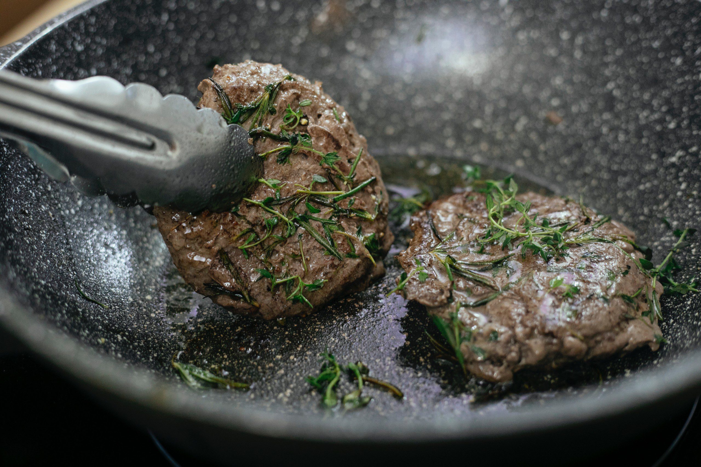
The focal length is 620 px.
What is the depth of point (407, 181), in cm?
33.7
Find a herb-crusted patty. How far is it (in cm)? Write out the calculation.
Position in the image: (528, 281)
Edges: (402, 251), (659, 312)
Span in pixels = sqrt((659 - 402)^2 + (312 - 251)^2) = 264 px
True span: about 10.3 cm
Distance from the camera = focal length * true span / span in pixels = 620 * 10.3 / 264 = 24.2 cm
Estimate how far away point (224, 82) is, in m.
0.256
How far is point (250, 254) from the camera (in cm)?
25.5
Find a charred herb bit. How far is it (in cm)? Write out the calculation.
Position in the image: (334, 378)
Edges: (308, 376), (403, 396)
Span in pixels = sqrt((403 - 308)^2 + (396 - 376)^2) = 97 px
True span: about 3.7 cm
Distance from the camera = focal length * true span / span in pixels = 620 * 3.7 / 97 = 23.6 cm
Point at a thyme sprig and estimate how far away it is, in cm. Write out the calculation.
Position in the image: (528, 225)
Edges: (486, 208), (610, 241)
Span in pixels = sqrt((610 - 486)^2 + (241 - 208)^2) = 128 px
True span: about 5.3 cm
Distance from the camera = focal length * true span / span in pixels = 620 * 5.3 / 128 = 25.7 cm
